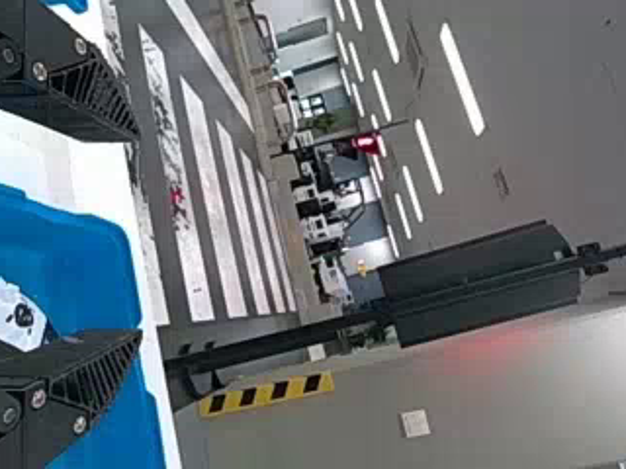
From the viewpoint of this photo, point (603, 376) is 2.19 metres away.
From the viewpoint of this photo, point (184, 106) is 3.66 metres away.
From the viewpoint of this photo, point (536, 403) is 2.21 metres away.
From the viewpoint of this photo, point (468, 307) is 1.70 metres away.
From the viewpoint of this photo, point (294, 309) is 6.59 metres away.
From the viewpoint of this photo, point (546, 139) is 3.34 metres away.
